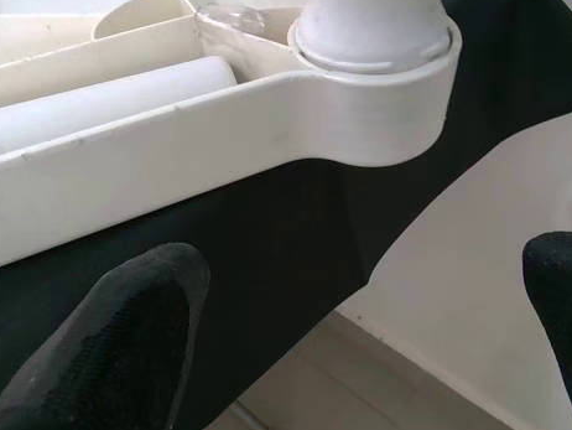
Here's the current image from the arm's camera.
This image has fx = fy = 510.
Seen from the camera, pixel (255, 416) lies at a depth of 0.865 meters.
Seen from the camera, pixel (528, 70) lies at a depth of 0.324 meters.
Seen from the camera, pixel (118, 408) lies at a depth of 0.067 meters.
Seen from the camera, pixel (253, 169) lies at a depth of 0.205 meters.
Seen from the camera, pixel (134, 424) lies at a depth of 0.070 meters.
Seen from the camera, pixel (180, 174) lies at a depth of 0.190 meters.
